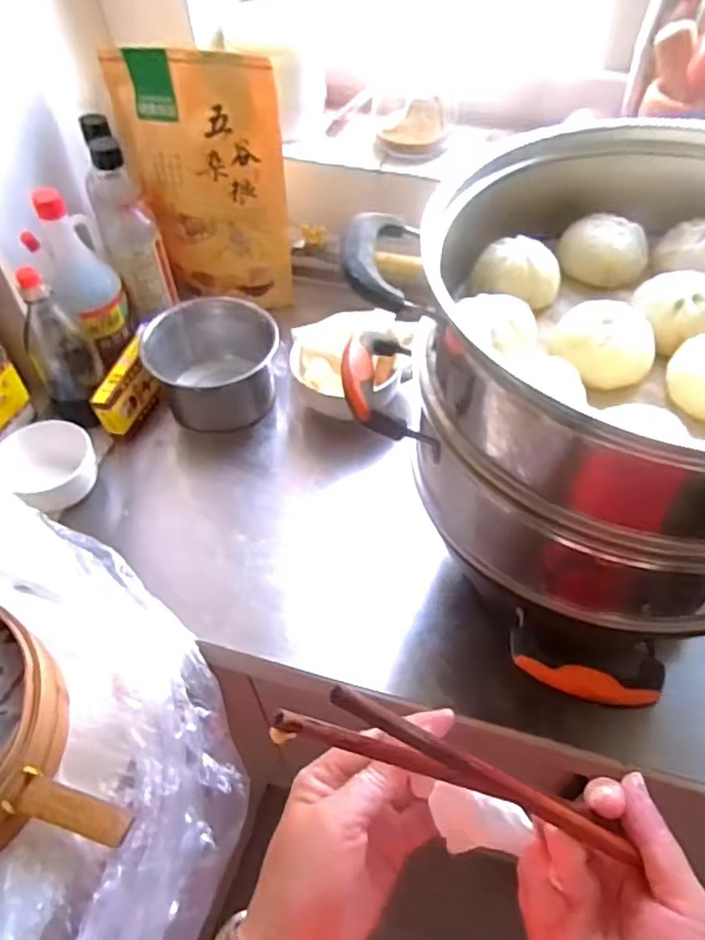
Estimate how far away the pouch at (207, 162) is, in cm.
80.1
